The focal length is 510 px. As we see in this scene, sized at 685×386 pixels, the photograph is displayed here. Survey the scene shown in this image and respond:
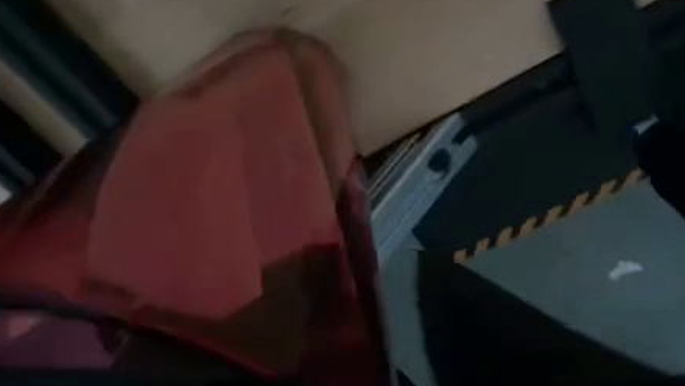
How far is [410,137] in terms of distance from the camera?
0.711 feet

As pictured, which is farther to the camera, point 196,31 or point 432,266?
point 196,31

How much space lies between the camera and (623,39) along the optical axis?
0.183m

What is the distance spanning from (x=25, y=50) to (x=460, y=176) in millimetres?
187

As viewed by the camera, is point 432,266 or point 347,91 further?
point 347,91

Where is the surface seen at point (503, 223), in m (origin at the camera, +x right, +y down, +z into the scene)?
(0.082, 0.016, 0.260)

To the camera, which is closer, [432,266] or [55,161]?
[432,266]

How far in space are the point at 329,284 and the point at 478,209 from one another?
0.546 ft

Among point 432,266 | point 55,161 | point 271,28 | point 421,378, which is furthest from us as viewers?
point 421,378

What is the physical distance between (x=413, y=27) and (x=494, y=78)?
0.129ft

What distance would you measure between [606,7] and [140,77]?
0.182m

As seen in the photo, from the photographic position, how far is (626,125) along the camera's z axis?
20.7 cm

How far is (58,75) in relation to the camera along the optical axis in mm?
196

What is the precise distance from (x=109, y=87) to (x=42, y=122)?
36mm

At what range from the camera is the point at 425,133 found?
0.213 m

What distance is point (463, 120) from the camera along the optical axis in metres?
0.211

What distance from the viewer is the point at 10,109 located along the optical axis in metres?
0.210

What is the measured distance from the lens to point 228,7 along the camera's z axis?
0.191 m

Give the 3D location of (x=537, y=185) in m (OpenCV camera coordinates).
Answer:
(0.092, -0.003, 0.241)

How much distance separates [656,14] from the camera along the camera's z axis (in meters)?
0.184

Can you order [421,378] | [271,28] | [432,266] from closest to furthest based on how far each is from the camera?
[432,266], [271,28], [421,378]

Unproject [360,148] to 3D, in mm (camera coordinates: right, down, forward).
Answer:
(8, -20, 225)

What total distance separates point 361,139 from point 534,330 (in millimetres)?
160
